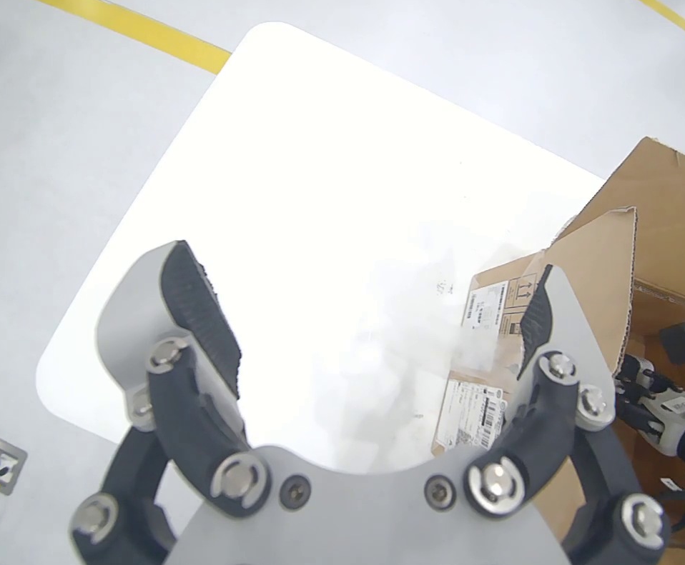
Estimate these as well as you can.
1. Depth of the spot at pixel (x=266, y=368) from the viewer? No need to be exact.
approx. 42 cm
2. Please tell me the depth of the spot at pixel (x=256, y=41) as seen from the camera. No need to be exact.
approx. 48 cm
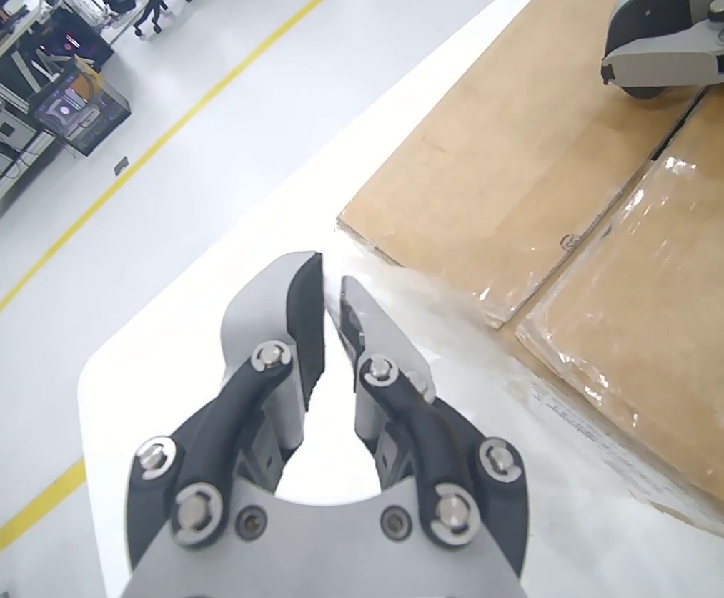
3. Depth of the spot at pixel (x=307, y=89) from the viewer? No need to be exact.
approx. 154 cm
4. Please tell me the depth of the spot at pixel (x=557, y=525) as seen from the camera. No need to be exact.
approx. 26 cm
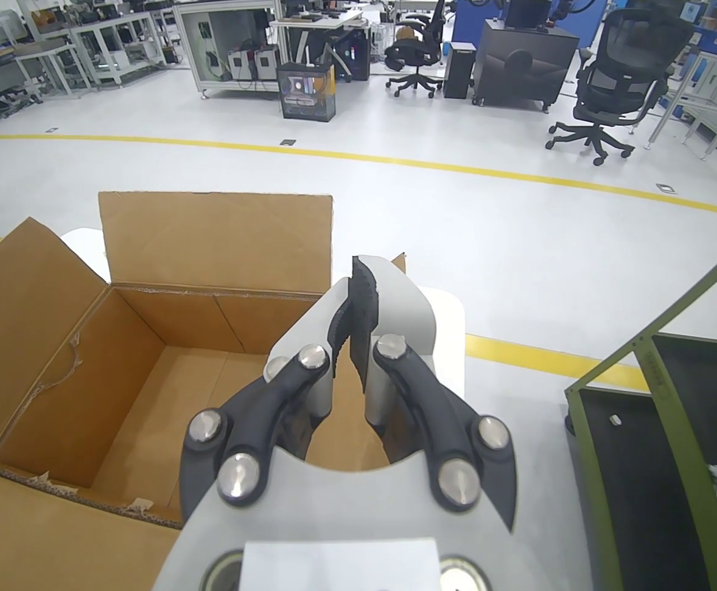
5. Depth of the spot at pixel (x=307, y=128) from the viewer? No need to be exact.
approx. 251 cm
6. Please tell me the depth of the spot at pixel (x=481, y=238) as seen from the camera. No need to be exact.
approx. 159 cm
